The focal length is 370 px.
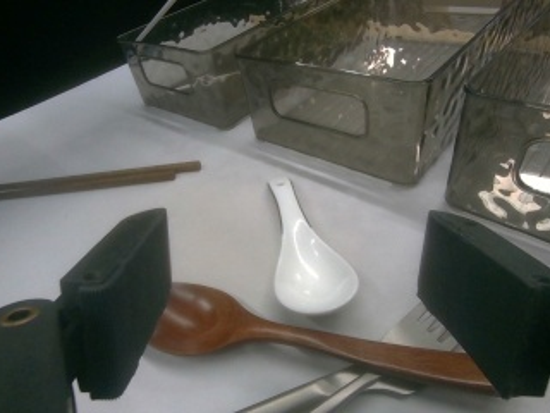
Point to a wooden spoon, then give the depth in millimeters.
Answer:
(241, 331), 180 millimeters

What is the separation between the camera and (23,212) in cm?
30.8

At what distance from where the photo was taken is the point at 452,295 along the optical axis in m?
0.09

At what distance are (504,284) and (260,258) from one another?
0.17 meters

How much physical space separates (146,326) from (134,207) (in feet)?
0.74

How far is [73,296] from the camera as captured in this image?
2.55 inches

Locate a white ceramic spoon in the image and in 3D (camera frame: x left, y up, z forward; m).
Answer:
(311, 267), at (-0.020, -0.033, 0.205)

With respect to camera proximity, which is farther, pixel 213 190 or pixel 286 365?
pixel 213 190

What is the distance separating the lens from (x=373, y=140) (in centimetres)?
25.1

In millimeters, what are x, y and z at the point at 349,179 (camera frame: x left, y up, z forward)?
(-54, 19, 275)

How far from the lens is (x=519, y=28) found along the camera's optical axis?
0.31 meters

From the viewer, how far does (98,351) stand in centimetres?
6.6

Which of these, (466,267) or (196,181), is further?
(196,181)

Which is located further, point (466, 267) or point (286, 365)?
point (286, 365)

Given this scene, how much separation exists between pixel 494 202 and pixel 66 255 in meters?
0.28

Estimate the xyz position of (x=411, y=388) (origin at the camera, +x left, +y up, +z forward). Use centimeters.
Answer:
(-5.7, -7.6, 15.9)

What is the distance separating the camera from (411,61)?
16.04 inches

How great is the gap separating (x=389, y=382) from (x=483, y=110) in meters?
0.14

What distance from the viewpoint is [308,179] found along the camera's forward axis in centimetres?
28.2
